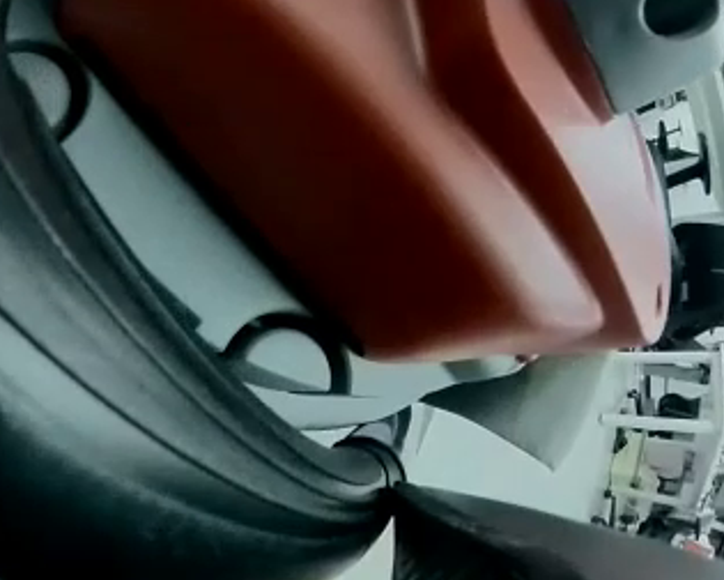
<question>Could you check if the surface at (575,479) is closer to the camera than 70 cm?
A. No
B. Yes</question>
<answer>A. No</answer>
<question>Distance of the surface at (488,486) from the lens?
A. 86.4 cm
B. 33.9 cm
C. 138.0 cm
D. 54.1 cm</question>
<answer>A. 86.4 cm</answer>
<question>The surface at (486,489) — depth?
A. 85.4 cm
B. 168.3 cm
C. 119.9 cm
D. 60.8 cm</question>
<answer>A. 85.4 cm</answer>
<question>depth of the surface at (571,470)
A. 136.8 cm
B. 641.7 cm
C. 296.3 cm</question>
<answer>A. 136.8 cm</answer>
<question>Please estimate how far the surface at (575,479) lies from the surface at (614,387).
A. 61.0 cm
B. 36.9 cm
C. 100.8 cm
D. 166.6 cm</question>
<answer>C. 100.8 cm</answer>
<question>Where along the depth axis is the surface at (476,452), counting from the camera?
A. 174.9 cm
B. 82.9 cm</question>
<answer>B. 82.9 cm</answer>
